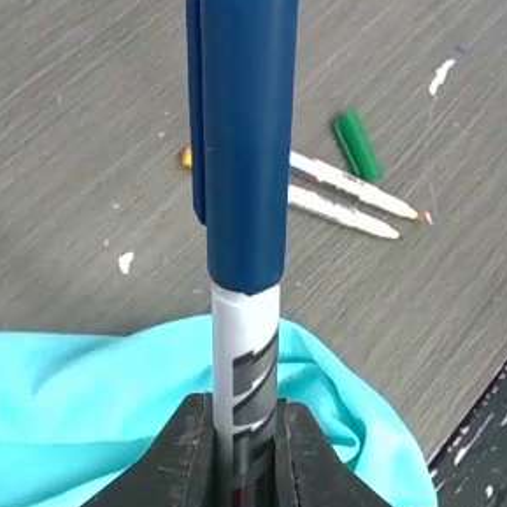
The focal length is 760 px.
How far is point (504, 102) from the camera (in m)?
0.479
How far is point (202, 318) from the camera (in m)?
0.337
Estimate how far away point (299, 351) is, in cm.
34.6
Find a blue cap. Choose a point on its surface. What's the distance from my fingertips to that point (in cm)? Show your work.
Where the fingertips would meet: at (236, 418), depth: about 14.9 cm
Blue cap: at (241, 6), depth: about 8.3 cm
Forward = object depth - fingertip depth = 8.3 - 14.9 = -6.6 cm
Right of the fingertips: about 0.2 cm
Down from the fingertips: about -5.3 cm
Total distance = sqrt(forward^2 + right^2 + down^2) = sqrt((-6.6)^2 + 0.2^2 + (-5.3)^2) = 8.5 cm
